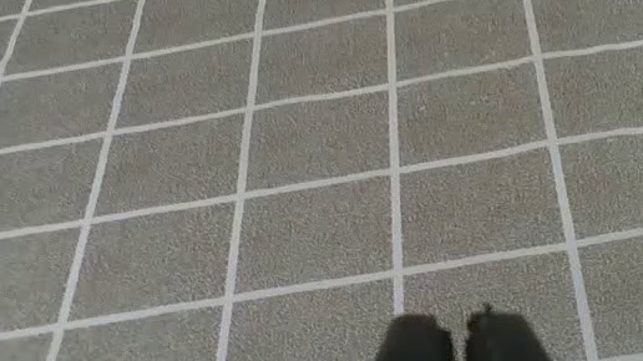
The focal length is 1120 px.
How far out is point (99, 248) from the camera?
34.4 cm

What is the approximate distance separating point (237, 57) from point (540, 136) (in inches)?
4.56

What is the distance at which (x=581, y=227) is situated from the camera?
0.996ft

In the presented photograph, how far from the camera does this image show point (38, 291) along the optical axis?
13.26 inches

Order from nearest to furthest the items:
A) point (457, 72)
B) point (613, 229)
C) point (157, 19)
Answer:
point (613, 229)
point (457, 72)
point (157, 19)

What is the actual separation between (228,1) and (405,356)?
0.326m

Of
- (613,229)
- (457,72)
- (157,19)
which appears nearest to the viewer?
(613,229)

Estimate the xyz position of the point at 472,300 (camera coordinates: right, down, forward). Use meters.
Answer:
(0.040, 0.032, 0.296)

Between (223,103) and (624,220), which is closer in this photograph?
(624,220)

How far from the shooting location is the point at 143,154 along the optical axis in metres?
0.368

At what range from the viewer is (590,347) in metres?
0.277

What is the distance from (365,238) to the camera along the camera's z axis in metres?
0.320

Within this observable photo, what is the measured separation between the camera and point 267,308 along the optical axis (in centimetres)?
31.2

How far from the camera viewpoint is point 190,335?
0.312 meters

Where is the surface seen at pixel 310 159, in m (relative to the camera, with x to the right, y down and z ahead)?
(-0.003, -0.006, 0.348)

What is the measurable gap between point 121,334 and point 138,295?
0.51 inches

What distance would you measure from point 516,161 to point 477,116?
24mm

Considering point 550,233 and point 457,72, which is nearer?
point 550,233

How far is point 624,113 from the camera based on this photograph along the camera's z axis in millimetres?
329

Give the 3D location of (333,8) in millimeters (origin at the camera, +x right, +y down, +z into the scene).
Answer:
(4, -62, 399)

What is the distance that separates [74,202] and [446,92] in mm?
121

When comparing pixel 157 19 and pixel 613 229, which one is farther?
pixel 157 19

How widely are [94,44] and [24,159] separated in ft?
0.190
